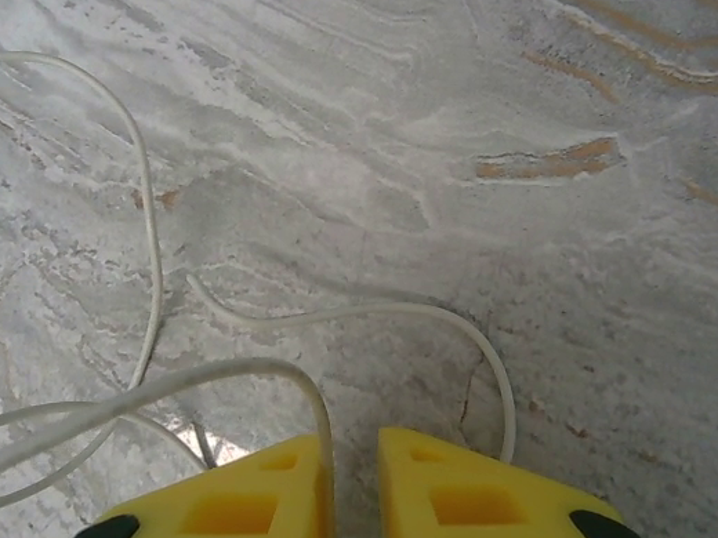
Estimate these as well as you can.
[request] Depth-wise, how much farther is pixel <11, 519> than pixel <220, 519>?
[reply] 49 mm
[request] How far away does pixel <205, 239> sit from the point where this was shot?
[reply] 112 mm
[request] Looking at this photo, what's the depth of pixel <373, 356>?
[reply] 101 mm
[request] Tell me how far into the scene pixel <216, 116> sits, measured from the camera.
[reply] 113 mm
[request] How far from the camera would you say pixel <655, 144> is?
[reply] 90 mm
